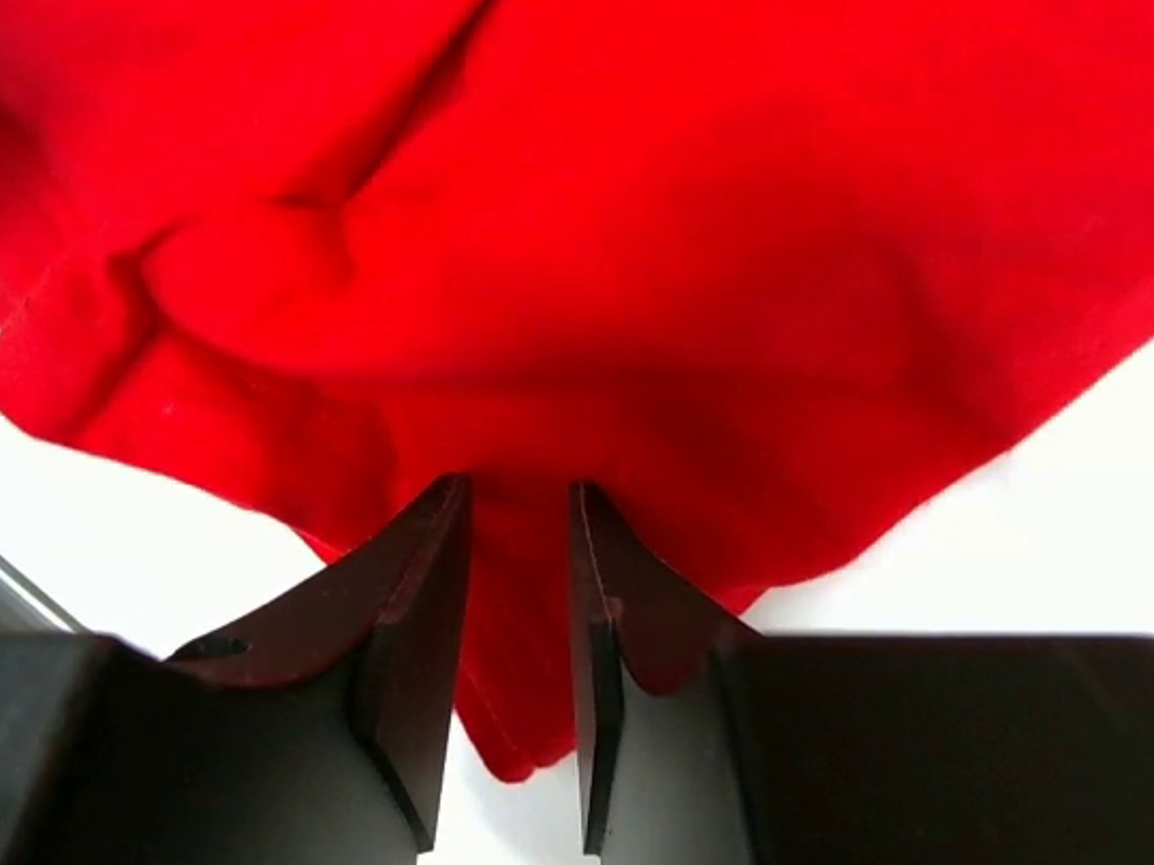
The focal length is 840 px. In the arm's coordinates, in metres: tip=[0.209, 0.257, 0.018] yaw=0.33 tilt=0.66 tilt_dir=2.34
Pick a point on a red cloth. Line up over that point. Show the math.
Red cloth: at (734, 208)
Where the gripper would land: (521, 499)
Error right in the image ≈ 0.035 m
Error up in the image ≈ 0.053 m
Image right, in the arm's axes = (cos(yaw), sin(yaw)) = (cos(0.33), sin(0.33)) = (0.946, 0.324)
Image up, in the arm's axes = (-sin(yaw), cos(yaw)) = (-0.324, 0.946)
Move = error right × image right + error up × image up = 0.035 × (0.946, 0.324) + 0.053 × (-0.324, 0.946) = (0.016, 0.061) m
New position = tip + move = (0.209, 0.257) + (0.016, 0.061) = (0.225, 0.318) m
Length of the move = √(0.016² + 0.061²) = 0.063 m
Lined up already (within 0.02 m)? 0.063 ≥ 0.02, so no
